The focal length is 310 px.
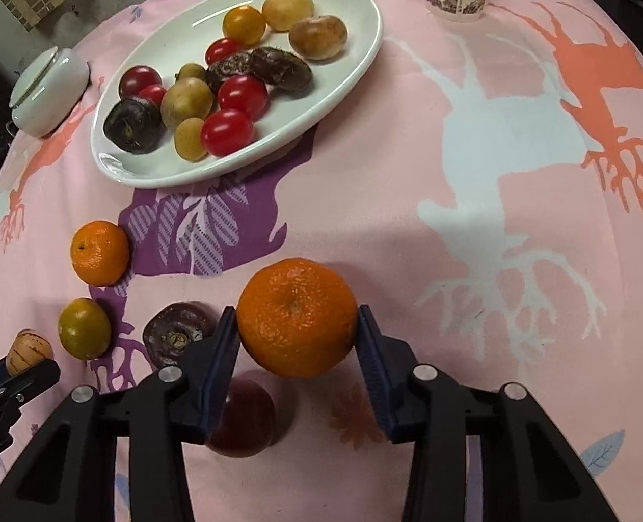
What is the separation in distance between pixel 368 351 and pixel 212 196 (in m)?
0.140

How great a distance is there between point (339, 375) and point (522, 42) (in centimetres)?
27.0

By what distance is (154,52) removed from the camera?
0.770 ft

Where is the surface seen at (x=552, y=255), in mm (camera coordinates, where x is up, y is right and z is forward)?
(0, 120, 130)

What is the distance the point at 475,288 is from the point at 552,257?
48 mm

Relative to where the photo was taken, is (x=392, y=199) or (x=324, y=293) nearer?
(x=324, y=293)

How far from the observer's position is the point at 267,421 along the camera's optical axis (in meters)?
0.126

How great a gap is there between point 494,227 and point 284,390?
0.437ft

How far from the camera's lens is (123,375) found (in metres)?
0.163

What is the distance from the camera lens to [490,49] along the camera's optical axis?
17.0 cm

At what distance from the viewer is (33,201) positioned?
24.2 centimetres

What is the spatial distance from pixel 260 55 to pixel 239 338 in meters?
0.162

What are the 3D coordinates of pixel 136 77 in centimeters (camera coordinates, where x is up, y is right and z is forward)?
(15.2, -15.5, 19.6)

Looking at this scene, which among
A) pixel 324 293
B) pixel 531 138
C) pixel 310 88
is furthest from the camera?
pixel 310 88

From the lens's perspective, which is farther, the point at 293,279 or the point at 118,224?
the point at 118,224

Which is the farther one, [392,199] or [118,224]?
[118,224]

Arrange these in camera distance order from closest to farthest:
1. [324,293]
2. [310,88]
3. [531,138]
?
[324,293], [531,138], [310,88]

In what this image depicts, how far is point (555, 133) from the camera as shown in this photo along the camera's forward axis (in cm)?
14.2

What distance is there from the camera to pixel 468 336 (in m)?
0.134

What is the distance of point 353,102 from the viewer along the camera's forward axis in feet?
0.604

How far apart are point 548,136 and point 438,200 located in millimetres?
90

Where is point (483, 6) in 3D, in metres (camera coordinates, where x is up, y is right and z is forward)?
(0.210, 0.144, 0.172)

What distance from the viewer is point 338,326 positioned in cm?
10.4
